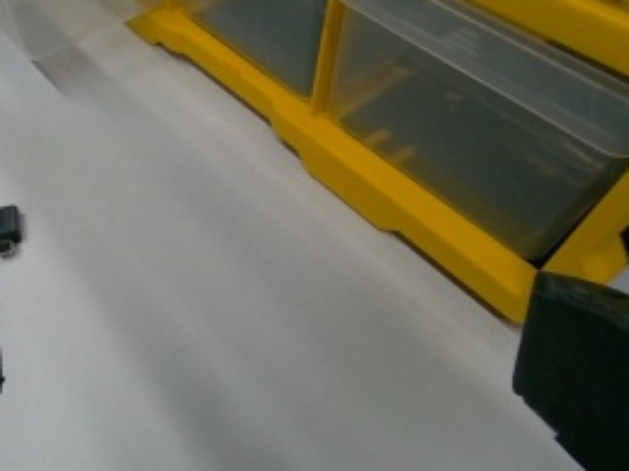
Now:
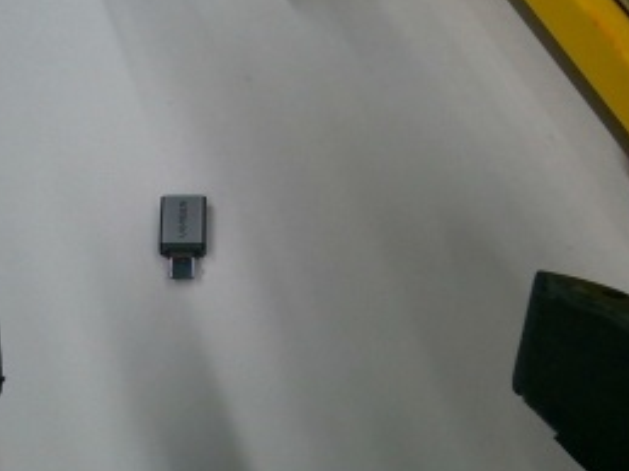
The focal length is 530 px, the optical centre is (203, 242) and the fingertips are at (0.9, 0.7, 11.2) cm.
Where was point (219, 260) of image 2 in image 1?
[32, 244]
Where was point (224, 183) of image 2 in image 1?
[30, 199]
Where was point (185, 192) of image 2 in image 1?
[1, 205]
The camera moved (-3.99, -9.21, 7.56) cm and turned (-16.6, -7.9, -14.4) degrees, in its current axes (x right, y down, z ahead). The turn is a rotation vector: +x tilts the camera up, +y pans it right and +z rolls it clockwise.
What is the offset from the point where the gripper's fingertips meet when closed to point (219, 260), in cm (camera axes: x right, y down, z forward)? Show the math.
In image 1: (32, 244)
Lens distortion: small
With the camera's turn undone = (32, 244) rotated by (16.6, 7.9, 14.4) degrees = (127, 55)
Parallax in y = 55 - 260 = -205 px
Pixels from centre = 55 - 242 = -187 px
Depth = (focal length × move down - pixels from centre × move ahead) / parallax = (530 × (-9.21) - (-187) × 7.56) / (-205) = (-4881.3 - (-1413.72)) / (-205) = -3467.58 / (-205) = 16.9 cm
Right of the camera = (x - centre x) × depth / focal length = (219 - 203) × 16.9 / 530 = 0.5 cm
Down from the camera = (y - centre y) × depth / focal length = (260 - 242) × 16.9 / 530 = 0.6 cm
Offset = (right, down, depth) - fingertips = (0.5, 0.6, 16.9) - (0.9, 0.7, 11.2) = (-0.4, -0.1, 5.7) cm
Would the fingertips close on that exact spot? no
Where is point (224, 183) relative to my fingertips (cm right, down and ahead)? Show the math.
In image 1: (30, 199)
Lens distortion: small
With the camera's turn undone = (30, 199) rotated by (16.6, 7.9, 14.4) degrees = (134, 6)
Parallax in y = 6 - 183 = -177 px
Pixels from centre = 6 - 242 = -236 px
Depth = (focal length × move down - pixels from centre × move ahead) / parallax = (530 × (-9.21) - (-236) × 7.56) / (-177) = (-4881.3 - (-1784.16)) / (-177) = -3097.14 / (-177) = 17.5 cm
Right of the camera = (x - centre x) × depth / focal length = (224 - 203) × 17.5 / 530 = 0.7 cm
Down from the camera = (y - centre y) × depth / focal length = (183 - 242) × 17.5 / 530 = -1.9 cm
Offset = (right, down, depth) - fingertips = (0.7, -1.9, 17.5) - (0.9, 0.7, 11.2) = (-0.2, -2.6, 6.3) cm
Would the fingertips close on that exact spot? no
